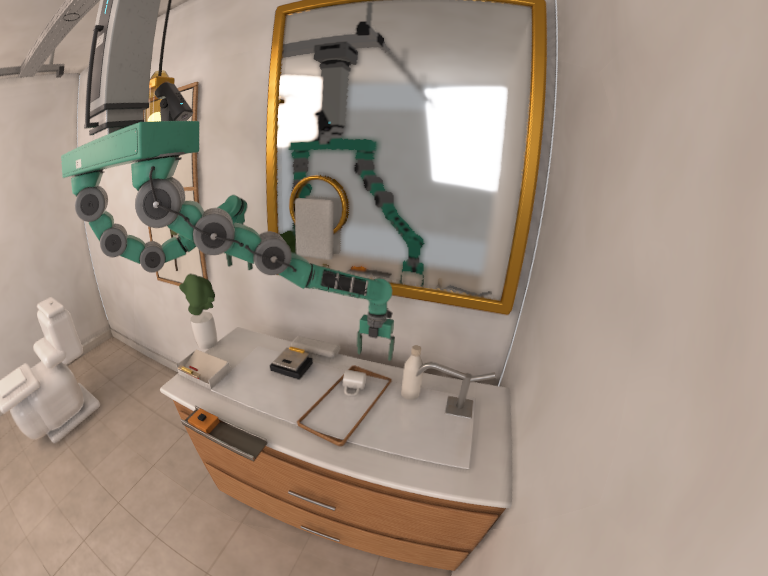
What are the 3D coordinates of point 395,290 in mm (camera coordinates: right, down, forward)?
(49, 11, 1358)

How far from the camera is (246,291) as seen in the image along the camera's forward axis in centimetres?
166.1

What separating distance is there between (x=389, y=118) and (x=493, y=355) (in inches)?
43.85

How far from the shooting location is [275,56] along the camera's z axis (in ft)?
3.56

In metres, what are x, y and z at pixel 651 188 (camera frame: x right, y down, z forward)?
(0.407, -0.151, 0.347)

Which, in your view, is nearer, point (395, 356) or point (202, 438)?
point (202, 438)

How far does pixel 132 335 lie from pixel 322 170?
2.58m

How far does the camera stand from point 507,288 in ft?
3.99

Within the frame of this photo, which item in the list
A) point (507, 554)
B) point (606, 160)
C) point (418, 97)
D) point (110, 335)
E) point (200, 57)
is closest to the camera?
point (606, 160)

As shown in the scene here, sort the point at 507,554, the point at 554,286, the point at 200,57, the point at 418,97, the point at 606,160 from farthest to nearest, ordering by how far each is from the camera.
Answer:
the point at 200,57, the point at 418,97, the point at 554,286, the point at 507,554, the point at 606,160

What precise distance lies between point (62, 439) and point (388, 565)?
237.6 centimetres

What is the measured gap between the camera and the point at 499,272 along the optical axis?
1218 millimetres

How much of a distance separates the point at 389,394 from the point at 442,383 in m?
0.23

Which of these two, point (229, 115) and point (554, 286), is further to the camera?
point (229, 115)

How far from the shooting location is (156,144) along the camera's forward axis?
1.681 feet

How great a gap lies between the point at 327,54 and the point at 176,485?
2.34 m

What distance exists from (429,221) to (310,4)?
1.10 metres

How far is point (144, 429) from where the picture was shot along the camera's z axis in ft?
5.33

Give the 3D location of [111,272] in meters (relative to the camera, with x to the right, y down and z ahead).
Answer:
(-2.437, -0.139, 2.115)

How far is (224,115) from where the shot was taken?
1297 millimetres

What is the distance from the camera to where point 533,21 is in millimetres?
787

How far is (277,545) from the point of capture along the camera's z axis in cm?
114.8

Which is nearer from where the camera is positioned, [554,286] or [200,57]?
[554,286]
